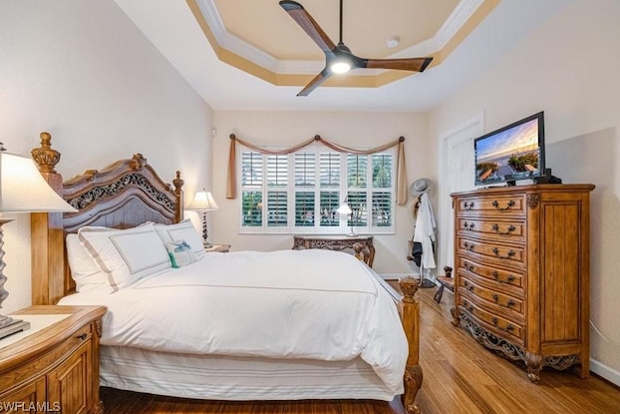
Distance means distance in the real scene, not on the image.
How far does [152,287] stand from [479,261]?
255 cm

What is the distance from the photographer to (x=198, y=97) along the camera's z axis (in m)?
3.90

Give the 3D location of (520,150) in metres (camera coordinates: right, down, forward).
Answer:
(1.70, -0.46, 2.23)

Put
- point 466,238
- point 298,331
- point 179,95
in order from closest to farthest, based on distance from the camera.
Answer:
point 298,331, point 466,238, point 179,95

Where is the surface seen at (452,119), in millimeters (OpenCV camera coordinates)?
(1994, -1233, 3887)

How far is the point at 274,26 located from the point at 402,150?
2.68 m

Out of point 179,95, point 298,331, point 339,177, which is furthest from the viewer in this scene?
point 339,177

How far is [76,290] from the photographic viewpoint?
69.2 inches

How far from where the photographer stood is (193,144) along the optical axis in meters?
3.74

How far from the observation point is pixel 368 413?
1.62m

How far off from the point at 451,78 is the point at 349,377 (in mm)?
3444

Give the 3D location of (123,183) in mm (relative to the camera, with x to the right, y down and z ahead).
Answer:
(-1504, -193, 2237)

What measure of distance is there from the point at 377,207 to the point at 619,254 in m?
2.93

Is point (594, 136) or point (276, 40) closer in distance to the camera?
point (594, 136)

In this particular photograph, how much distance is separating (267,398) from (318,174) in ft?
11.3

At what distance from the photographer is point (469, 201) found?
2600mm

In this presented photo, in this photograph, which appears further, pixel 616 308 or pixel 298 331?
pixel 616 308

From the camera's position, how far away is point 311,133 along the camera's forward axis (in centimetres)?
454

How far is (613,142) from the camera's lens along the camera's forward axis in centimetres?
189

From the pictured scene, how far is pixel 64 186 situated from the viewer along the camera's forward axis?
5.55ft

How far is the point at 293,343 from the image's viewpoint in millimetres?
1523

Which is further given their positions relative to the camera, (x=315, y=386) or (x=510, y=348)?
(x=510, y=348)

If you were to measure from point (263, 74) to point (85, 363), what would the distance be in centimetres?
322
